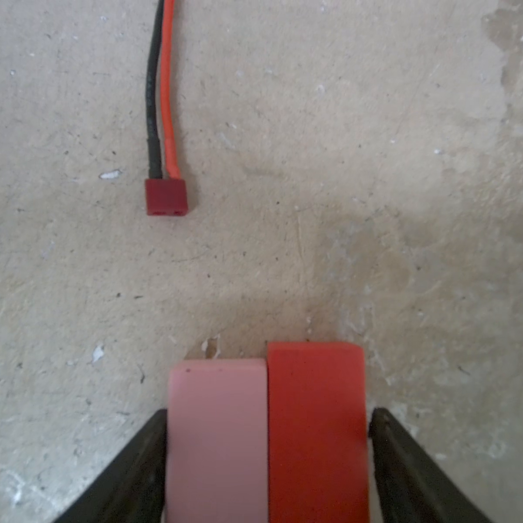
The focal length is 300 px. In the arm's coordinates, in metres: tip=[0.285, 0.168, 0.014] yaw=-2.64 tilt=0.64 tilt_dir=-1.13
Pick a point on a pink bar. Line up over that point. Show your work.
Pink bar: pixel (215, 430)
Going straight down, the gripper lands at: (267, 428)
Offset right in the picture ≈ -0.016 m
Offset up in the picture ≈ 0.002 m
Picture right, in the arm's axes = (cos(yaw), sin(yaw)) = (cos(-2.64), sin(-2.64)) = (-0.877, -0.481)
Picture up, in the arm's axes = (-sin(yaw), cos(yaw)) = (0.481, -0.877)
Move = offset right · picture right + offset up · picture up = -0.016 · (-0.877, -0.481) + 0.002 · (0.481, -0.877) = (0.015, 0.006) m
New position = tip + move = (0.285, 0.168) + (0.015, 0.006) = (0.300, 0.174) m
Length of the move = √(0.015² + 0.006²) = 0.016 m
Lined up before the move (within 0.02 m)? 0.016 < 0.02, so yes
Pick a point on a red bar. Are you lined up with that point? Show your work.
Red bar: pixel (316, 421)
Going straight down, the gripper lands at: (267, 428)
Offset right in the picture ≈ 0.014 m
Offset up in the picture ≈ 0.004 m
Picture right, in the arm's axes = (cos(yaw), sin(yaw)) = (cos(-2.64), sin(-2.64)) = (-0.877, -0.481)
Picture up, in the arm's axes = (-sin(yaw), cos(yaw)) = (0.481, -0.877)
Move = offset right · picture right + offset up · picture up = 0.014 · (-0.877, -0.481) + 0.004 · (0.481, -0.877) = (-0.010, -0.010) m
New position = tip + move = (0.285, 0.168) + (-0.010, -0.010) = (0.275, 0.158) m
Length of the move = √((-0.010)² + (-0.010)²) = 0.014 m
Lined up (within 0.02 m)? 0.014 < 0.02, so yes
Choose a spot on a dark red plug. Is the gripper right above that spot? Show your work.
Dark red plug: pixel (165, 196)
Going straight down, the gripper lands at: (267, 428)
Offset right in the picture ≈ -0.035 m
Offset up in the picture ≈ 0.071 m
Picture right, in the arm's axes = (cos(yaw), sin(yaw)) = (cos(-2.64), sin(-2.64)) = (-0.877, -0.481)
Picture up, in the arm's axes = (-sin(yaw), cos(yaw)) = (0.481, -0.877)
Move = offset right · picture right + offset up · picture up = -0.035 · (-0.877, -0.481) + 0.071 · (0.481, -0.877) = (0.065, -0.045) m
New position = tip + move = (0.285, 0.168) + (0.065, -0.045) = (0.350, 0.123) m
Length of the move = √(0.065² + (-0.045)²) = 0.079 m
Lined up (within 0.02 m)? 0.079 ≥ 0.02, so no
